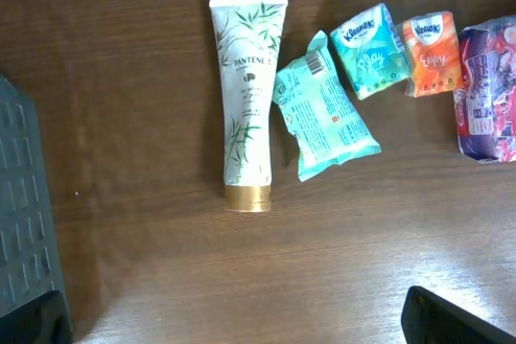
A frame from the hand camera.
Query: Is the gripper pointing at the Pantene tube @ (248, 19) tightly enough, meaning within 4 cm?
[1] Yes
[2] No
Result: 2
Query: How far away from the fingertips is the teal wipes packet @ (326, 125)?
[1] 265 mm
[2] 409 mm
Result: 1
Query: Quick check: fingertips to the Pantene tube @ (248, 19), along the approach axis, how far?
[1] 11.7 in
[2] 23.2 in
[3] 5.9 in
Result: 1
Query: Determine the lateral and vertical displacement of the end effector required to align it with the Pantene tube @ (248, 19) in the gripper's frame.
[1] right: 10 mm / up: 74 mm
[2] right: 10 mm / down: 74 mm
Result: 1
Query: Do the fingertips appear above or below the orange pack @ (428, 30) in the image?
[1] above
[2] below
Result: 2
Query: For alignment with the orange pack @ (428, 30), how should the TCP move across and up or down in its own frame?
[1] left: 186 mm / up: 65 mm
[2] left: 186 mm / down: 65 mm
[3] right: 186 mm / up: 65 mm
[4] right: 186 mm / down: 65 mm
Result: 3
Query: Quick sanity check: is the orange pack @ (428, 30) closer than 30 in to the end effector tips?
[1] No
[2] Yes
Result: 2
